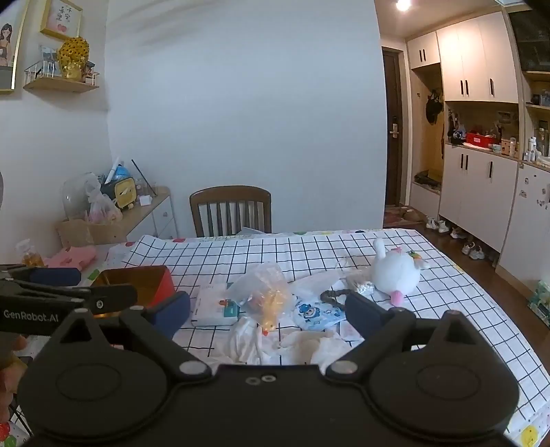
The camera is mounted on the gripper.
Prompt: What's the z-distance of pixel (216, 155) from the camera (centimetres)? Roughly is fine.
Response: 134 centimetres

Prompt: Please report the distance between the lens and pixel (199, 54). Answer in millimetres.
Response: 1105 millimetres

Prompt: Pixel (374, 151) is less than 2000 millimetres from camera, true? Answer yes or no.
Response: Yes

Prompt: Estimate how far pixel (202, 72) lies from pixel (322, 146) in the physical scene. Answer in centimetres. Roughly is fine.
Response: 79 centimetres

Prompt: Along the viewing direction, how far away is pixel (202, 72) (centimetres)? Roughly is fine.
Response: 115 centimetres

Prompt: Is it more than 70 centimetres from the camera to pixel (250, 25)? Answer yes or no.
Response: Yes

